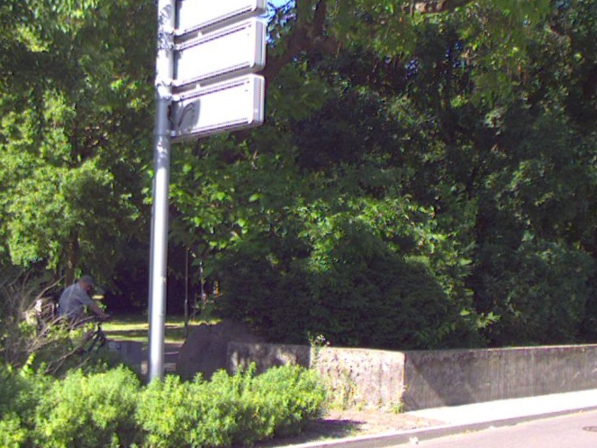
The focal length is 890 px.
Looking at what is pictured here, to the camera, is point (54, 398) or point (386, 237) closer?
point (54, 398)

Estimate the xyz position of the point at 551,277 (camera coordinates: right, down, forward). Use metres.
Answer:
(4.95, 1.06, 19.11)

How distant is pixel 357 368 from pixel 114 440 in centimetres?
523

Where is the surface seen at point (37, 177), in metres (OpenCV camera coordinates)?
(-7.81, -1.39, 26.12)

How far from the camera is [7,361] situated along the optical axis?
8.06m

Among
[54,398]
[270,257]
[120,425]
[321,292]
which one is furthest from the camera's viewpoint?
[270,257]

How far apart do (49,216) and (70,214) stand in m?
0.66

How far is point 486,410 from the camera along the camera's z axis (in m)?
12.7

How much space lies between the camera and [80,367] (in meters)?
9.07

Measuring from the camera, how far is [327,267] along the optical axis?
1386 cm

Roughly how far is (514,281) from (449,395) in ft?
19.0

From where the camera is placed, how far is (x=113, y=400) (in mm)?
8065

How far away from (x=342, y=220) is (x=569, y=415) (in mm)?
4145

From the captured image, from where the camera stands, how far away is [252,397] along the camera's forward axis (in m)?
9.11

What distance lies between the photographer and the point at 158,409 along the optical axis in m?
8.26

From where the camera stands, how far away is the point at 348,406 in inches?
474

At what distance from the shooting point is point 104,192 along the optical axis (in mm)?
25501

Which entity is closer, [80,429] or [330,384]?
[80,429]

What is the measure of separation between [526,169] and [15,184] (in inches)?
560

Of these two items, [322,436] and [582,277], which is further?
[582,277]

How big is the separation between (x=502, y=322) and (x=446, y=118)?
30.0 ft

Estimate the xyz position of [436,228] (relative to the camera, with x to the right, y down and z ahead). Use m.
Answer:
(2.06, 0.10, 14.47)

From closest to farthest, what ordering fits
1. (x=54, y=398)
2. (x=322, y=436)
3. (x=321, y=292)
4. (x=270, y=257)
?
(x=54, y=398)
(x=322, y=436)
(x=321, y=292)
(x=270, y=257)
